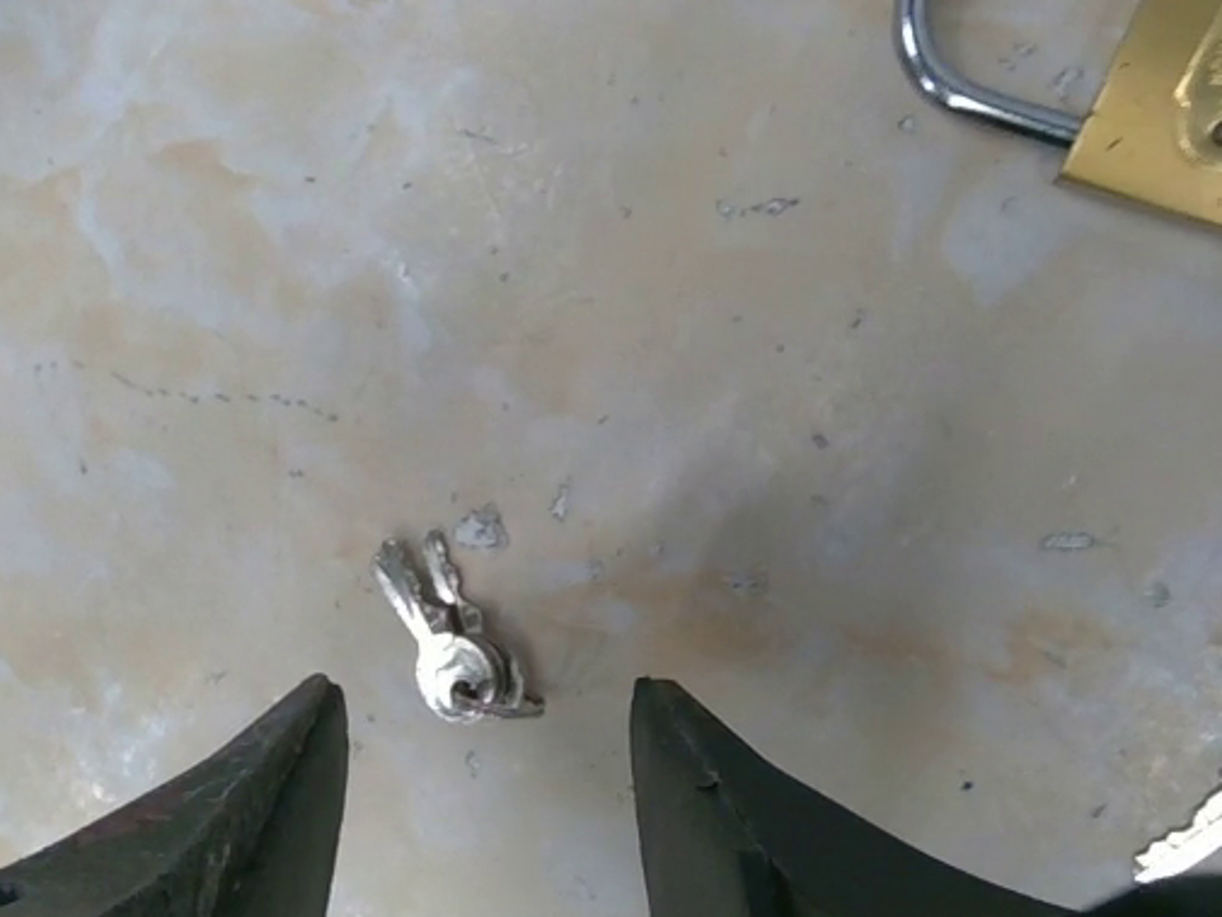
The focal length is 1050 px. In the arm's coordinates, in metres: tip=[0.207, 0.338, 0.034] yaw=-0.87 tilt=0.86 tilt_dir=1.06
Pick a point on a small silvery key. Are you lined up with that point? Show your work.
Small silvery key: at (465, 673)
Where the gripper would land if lowered straight down: (545, 671)
Offset right in the image ~ -0.014 m
Offset up in the image ~ -0.001 m
Image right, in the arm's axes = (cos(yaw), sin(yaw)) = (cos(-0.87), sin(-0.87)) = (0.645, -0.764)
Image up, in the arm's axes = (-sin(yaw), cos(yaw)) = (0.764, 0.645)
Move = offset right * image right + offset up * image up = -0.014 * (0.645, -0.764) + (-0.001) * (0.764, 0.645) = (-0.010, 0.010) m
Target = tip + move = (0.207, 0.338) + (-0.010, 0.010) = (0.197, 0.348) m
Distance to move = sqrt((-0.010)**2 + 0.010**2) = 0.014 m
Lined up (within 0.02 m)? 0.014 < 0.02, so yes
